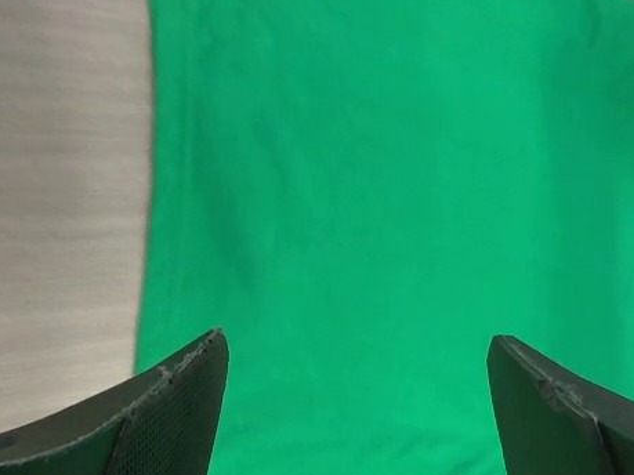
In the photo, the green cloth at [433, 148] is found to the right of the gripper.
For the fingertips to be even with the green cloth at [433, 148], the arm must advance 23 centimetres.
